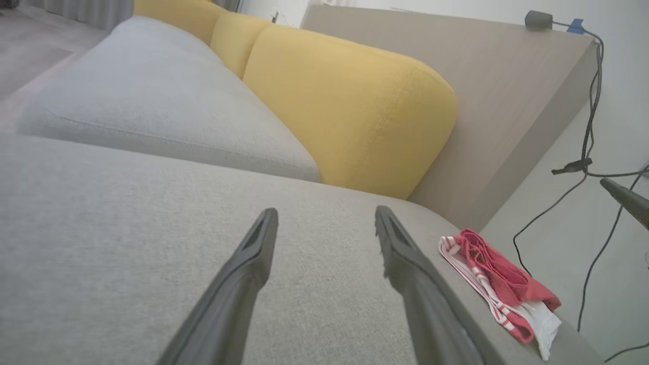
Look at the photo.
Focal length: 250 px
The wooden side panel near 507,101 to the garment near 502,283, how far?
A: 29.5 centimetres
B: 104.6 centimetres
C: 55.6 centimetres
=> C
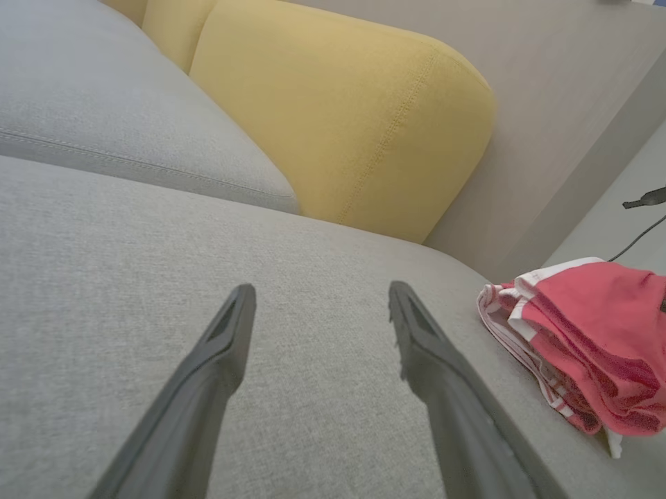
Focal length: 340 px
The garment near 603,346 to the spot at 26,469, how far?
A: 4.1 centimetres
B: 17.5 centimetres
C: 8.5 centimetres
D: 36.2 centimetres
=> D
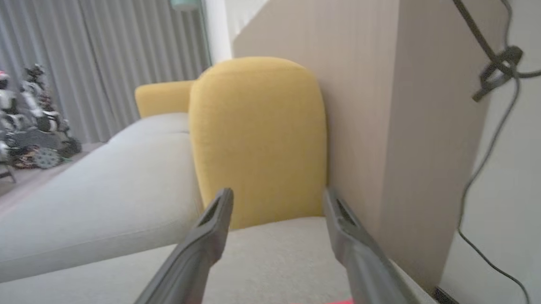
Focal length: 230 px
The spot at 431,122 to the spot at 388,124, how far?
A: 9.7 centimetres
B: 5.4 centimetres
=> A
